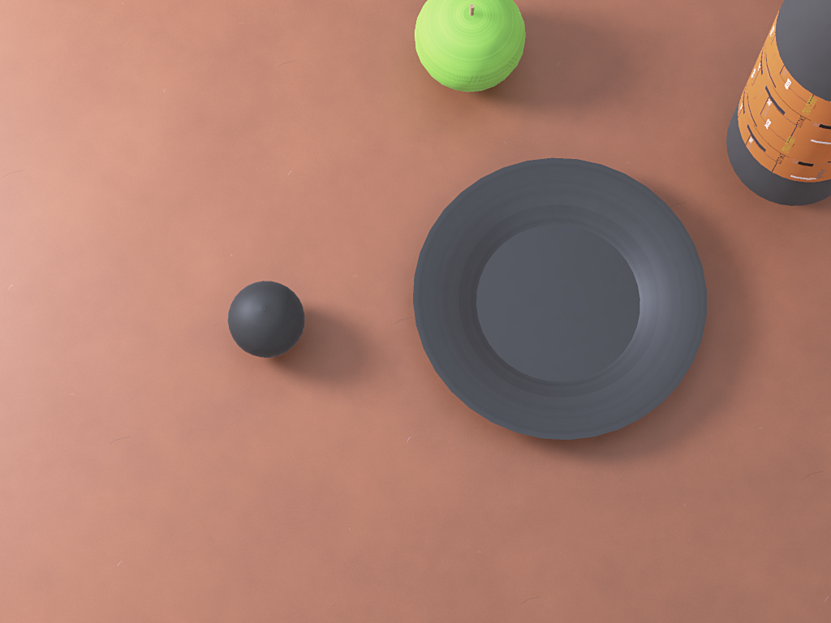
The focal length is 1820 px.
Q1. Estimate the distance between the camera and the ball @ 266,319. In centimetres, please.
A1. roughly 98.9 centimetres

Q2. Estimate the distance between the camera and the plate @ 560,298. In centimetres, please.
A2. roughly 103.2 centimetres

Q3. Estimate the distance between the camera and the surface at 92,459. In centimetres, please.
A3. roughly 101.0 centimetres

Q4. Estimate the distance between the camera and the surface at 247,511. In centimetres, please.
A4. roughly 100.2 centimetres

